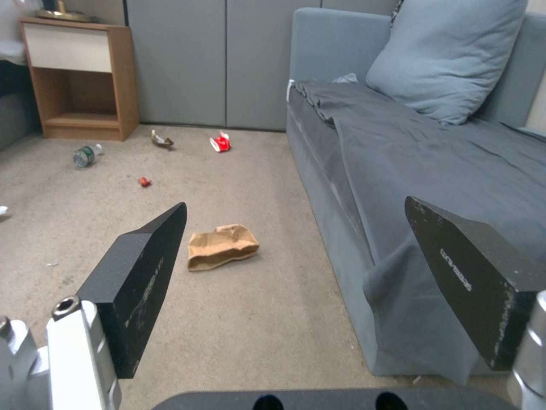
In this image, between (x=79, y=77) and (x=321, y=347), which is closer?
(x=321, y=347)

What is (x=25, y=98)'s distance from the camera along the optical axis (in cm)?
137.9

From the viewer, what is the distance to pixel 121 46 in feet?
4.643

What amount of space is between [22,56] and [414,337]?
171.6 centimetres

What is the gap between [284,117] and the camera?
1.783 m

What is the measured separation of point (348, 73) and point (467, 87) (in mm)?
715

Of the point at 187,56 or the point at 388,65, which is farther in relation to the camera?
the point at 187,56

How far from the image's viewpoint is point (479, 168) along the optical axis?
2.005ft

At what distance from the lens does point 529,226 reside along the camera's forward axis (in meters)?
0.428

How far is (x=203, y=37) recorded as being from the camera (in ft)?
5.044

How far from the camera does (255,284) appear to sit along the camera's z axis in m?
0.790

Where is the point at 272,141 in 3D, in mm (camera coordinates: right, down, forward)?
(-10, -286, 1647)

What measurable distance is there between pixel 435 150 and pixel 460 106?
424 millimetres

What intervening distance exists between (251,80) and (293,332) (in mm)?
1277

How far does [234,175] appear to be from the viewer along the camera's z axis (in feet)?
4.202

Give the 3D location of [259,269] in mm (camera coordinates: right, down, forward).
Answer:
(-43, 143, 839)

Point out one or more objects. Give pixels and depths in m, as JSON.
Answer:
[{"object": "paper bag", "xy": [221, 245], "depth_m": 0.842}]

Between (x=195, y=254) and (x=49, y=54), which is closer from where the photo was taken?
(x=195, y=254)
